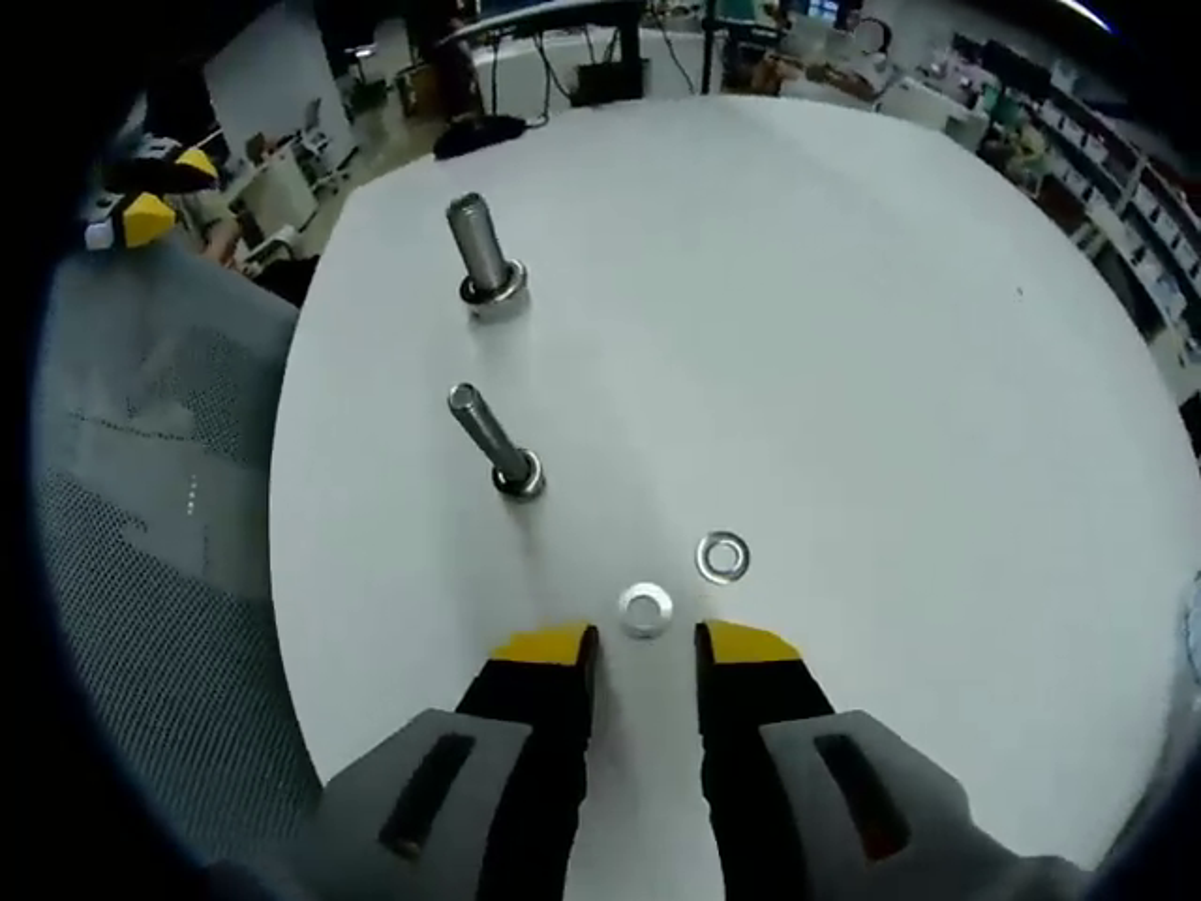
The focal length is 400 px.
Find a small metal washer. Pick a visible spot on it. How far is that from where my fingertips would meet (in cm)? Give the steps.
Where the fingertips would meet: at (658, 613), depth ≈ 12.8 cm
Small metal washer: at (644, 599), depth ≈ 13.5 cm
Forward = object depth - fingertip depth = 13.5 - 12.8 = 0.7 cm
Right of the fingertips ≈ -0.4 cm
Down from the fingertips ≈ -0.2 cm
Distance = sqrt(forward^2 + right^2 + down^2) = sqrt(0.7^2 + (-0.4)^2 + (-0.2)^2) = 0.8 cm
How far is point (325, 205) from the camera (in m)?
2.248
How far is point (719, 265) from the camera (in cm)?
21.2
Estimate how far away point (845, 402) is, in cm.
16.8
